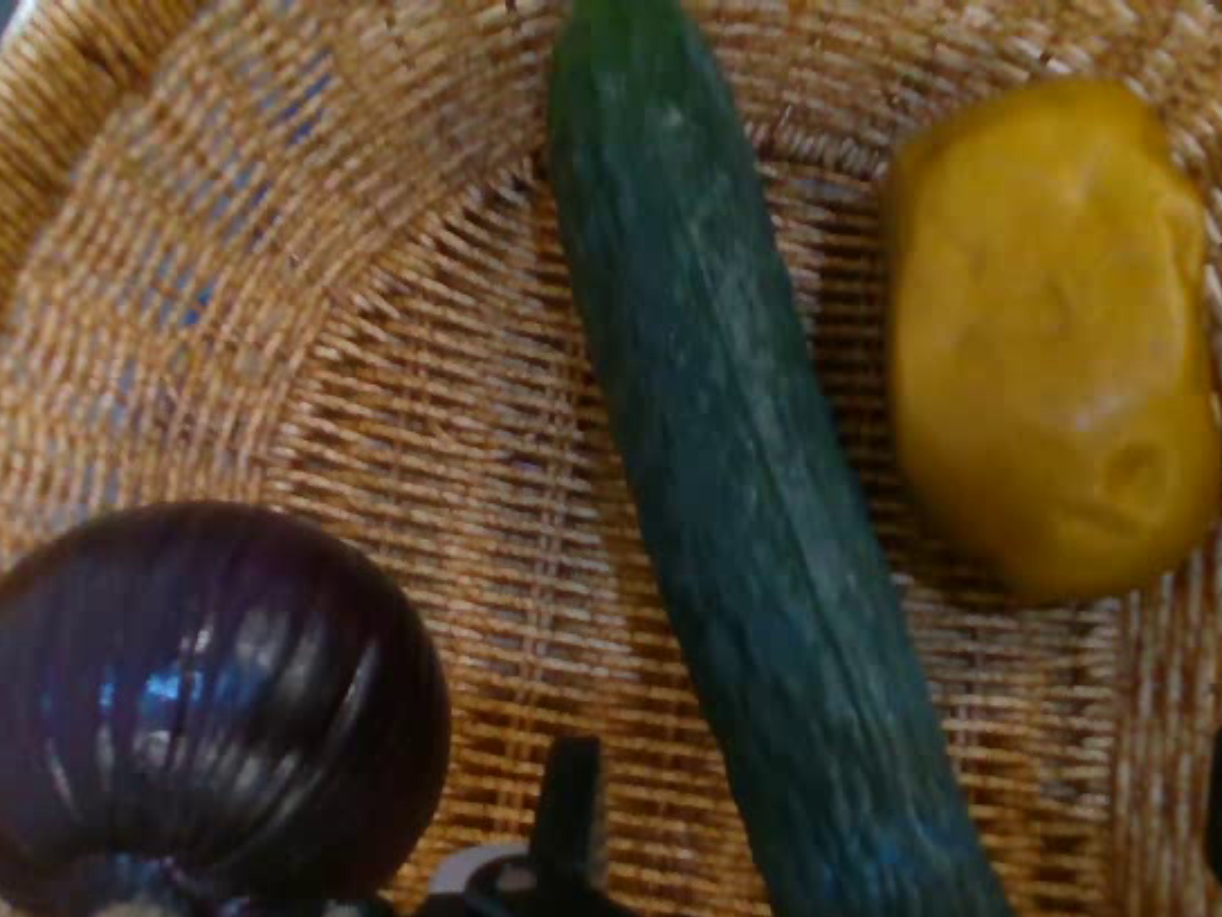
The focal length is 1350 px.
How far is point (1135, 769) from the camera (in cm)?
25.2
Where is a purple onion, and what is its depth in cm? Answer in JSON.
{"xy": [192, 718], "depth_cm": 19.8}
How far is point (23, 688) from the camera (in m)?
0.199
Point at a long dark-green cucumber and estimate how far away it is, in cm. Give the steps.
Location: (760, 560)
Endpoints: (646, 546), (854, 474)
Apparent size = sqrt((854 - 646)^2 + (546 - 474)^2) = 220 px
True size: about 3.8 cm
Distance from the camera = focal length * true size / apparent size = 1350 * 3.8 / 220 = 23.3 cm
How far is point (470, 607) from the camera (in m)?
0.274
